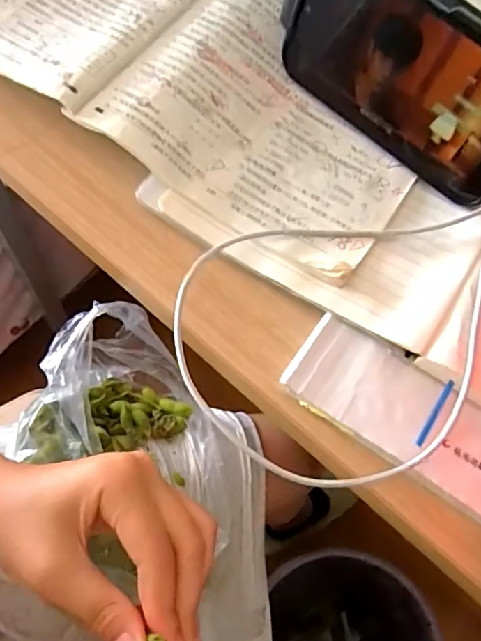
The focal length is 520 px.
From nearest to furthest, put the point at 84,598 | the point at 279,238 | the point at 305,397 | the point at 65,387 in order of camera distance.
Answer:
the point at 84,598
the point at 305,397
the point at 279,238
the point at 65,387

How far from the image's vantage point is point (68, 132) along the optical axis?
1.134 feet

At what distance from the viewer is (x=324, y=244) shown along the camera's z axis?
1.063 feet

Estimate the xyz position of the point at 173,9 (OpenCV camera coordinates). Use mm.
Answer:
(-45, -209, 377)

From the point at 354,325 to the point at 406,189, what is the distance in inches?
4.04

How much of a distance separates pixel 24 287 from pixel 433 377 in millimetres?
672

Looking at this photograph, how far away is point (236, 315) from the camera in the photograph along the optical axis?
312mm

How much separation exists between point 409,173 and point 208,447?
0.28m

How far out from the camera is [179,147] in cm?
33.6

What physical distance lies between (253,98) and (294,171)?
5.8 centimetres

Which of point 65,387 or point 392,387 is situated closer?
point 392,387

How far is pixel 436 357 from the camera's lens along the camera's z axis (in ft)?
0.94

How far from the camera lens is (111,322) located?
44.7 centimetres

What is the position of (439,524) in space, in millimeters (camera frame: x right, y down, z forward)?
(107, 111, 272)

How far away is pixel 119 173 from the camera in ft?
1.11

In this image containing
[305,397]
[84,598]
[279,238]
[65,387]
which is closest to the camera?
[84,598]

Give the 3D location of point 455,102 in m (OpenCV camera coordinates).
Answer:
(0.124, -0.124, 0.315)

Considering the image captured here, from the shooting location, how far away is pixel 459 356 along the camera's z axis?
0.949 feet

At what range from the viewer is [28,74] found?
342 mm

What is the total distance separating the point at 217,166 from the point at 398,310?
14.4 cm

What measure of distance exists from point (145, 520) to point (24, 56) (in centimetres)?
30.2

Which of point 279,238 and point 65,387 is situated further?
point 65,387

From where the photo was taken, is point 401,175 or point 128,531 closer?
point 128,531
